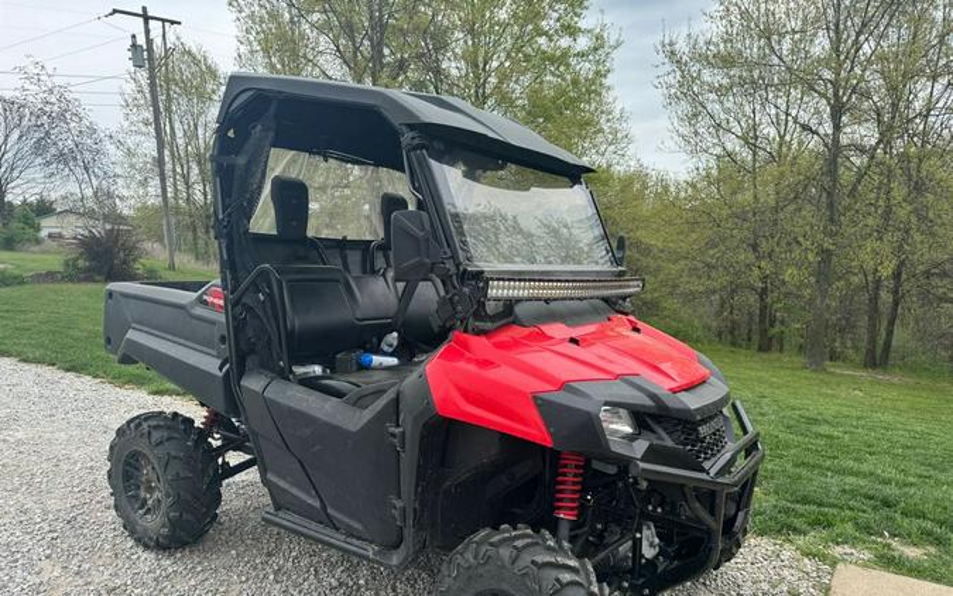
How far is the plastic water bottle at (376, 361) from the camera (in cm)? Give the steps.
Opposite edges: (357, 360), (400, 360)
Actual size ≈ 23.4 cm
Apparent size = 400 - 357 = 43 px
Focal length ≈ 680 px
Distance = focal length * actual size / apparent size = 680 * 23.4 / 43 = 370.0 cm
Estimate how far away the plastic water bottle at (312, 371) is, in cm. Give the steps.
Opposite edges: (292, 372), (328, 369)
Actual size ≈ 18.5 cm
Apparent size = sqrt((328 - 292)^2 + (372 - 369)^2) = 36 px
Distance = focal length * actual size / apparent size = 680 * 18.5 / 36 = 349.4 cm
